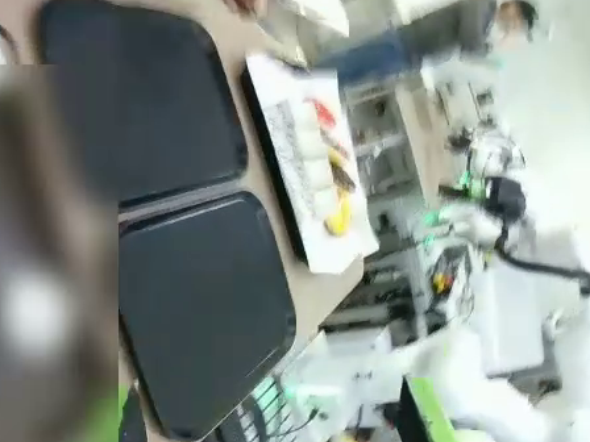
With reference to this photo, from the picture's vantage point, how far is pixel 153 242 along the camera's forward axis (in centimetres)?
52.7

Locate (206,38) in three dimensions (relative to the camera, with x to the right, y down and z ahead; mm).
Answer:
(-136, -290, 710)

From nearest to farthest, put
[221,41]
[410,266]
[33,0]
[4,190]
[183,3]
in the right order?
1. [4,190]
2. [33,0]
3. [183,3]
4. [221,41]
5. [410,266]

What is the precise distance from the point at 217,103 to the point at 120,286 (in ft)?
1.145

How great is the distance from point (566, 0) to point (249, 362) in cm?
409.0

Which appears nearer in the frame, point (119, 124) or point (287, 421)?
point (119, 124)

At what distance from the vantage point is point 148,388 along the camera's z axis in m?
0.464

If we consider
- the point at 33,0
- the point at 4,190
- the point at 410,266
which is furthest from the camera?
the point at 410,266

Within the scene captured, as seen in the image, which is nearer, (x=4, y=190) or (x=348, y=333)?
(x=4, y=190)

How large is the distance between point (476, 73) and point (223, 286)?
3.594 meters

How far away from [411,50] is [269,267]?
202.8 centimetres

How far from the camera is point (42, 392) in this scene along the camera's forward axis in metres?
0.355

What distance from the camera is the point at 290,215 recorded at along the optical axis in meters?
0.833

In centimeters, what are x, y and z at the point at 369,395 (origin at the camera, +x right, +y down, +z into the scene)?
(17.0, 38.5, 100.6)

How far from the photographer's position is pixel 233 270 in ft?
2.142

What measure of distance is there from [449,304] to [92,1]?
2.701 m

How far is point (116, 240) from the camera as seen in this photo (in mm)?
478

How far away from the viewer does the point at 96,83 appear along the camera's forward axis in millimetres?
495

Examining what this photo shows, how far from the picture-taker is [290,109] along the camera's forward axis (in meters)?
0.823

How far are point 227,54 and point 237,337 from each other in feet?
1.508

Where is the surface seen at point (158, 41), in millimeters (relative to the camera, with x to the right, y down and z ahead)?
(-184, -250, 610)

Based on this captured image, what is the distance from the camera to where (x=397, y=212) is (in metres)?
2.645
